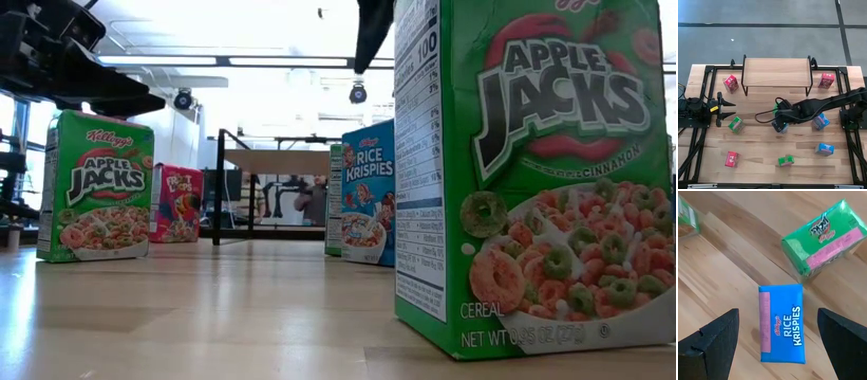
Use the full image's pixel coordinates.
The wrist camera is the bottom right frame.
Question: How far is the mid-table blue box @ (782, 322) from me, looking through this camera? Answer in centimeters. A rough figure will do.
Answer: roughly 15 centimeters

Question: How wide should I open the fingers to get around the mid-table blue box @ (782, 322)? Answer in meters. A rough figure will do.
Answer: roughly 0.04 meters

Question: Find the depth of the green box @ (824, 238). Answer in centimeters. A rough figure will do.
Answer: roughly 15 centimeters

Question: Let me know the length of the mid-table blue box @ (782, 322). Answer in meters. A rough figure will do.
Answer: roughly 0.07 meters

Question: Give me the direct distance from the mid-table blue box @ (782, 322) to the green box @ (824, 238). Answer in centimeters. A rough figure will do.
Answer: roughly 8 centimeters

